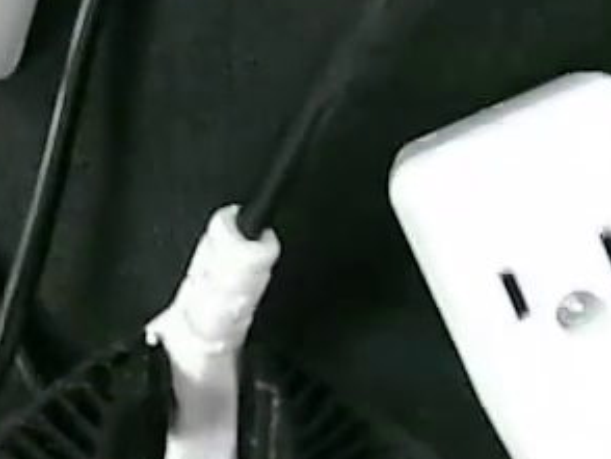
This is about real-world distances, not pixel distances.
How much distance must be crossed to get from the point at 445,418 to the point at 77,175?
0.064 metres

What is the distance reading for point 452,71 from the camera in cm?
12.4

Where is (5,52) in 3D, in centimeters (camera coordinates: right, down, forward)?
(-3.9, -2.3, 12.2)

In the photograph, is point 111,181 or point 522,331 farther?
point 111,181

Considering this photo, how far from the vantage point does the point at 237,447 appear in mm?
126

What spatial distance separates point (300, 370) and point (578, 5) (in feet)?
0.188

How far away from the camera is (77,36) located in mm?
126

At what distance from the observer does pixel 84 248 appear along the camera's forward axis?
137 millimetres

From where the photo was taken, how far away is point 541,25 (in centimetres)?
12.1

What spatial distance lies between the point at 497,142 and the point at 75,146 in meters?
0.060

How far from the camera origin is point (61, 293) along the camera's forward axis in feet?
0.459

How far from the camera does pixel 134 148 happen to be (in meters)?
0.132

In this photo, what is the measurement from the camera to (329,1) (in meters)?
0.124

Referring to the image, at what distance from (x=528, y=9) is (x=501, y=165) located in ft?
0.081

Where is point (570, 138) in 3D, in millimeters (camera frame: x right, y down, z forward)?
(29, -10, 107)

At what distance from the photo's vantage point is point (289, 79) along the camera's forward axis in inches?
5.00

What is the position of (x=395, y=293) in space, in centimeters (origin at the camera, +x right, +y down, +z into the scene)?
(1.3, 0.9, 13.3)

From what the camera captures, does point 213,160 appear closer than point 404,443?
No

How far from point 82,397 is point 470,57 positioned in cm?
6.5

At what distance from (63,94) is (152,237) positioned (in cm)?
2.4
